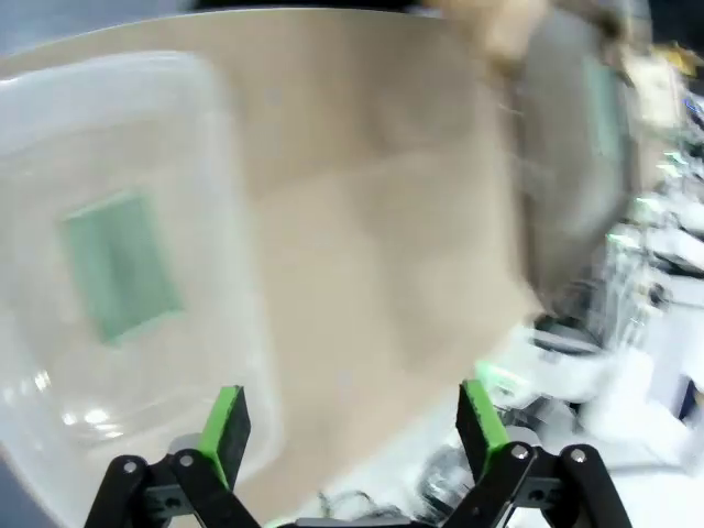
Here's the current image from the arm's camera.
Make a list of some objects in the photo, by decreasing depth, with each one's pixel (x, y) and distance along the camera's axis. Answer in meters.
clear plastic container: [130, 296], 0.307 m
green rectangular sponge: [120, 273], 0.299 m

